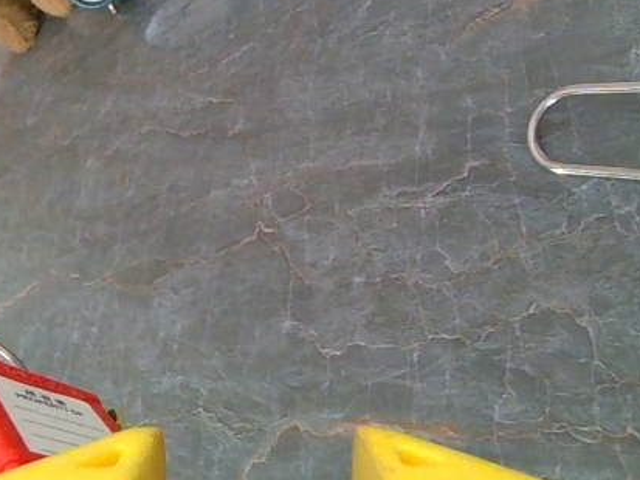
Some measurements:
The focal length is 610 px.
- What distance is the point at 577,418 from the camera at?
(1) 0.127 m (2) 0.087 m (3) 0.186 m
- (3)
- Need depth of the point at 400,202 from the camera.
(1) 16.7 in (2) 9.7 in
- (2)
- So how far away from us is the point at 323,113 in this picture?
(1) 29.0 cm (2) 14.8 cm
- (1)
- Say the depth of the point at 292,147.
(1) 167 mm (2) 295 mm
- (2)
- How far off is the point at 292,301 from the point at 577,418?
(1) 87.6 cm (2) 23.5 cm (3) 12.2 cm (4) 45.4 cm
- (3)
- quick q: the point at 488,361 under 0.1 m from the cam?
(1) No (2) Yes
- (1)
